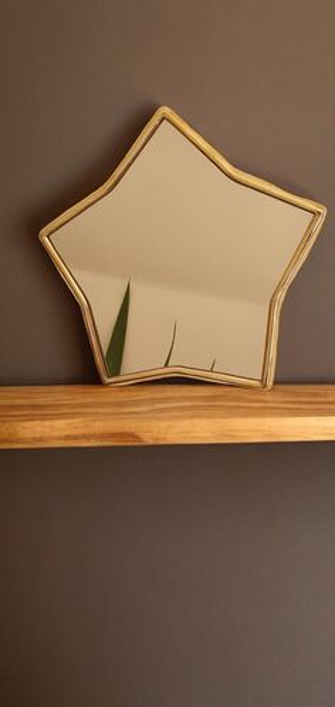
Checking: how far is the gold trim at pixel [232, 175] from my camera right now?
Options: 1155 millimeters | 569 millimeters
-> 1155 millimeters
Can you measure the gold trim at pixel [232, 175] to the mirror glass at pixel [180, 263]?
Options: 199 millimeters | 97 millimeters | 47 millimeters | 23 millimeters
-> 97 millimeters
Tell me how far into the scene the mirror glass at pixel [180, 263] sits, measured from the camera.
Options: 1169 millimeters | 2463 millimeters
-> 1169 millimeters
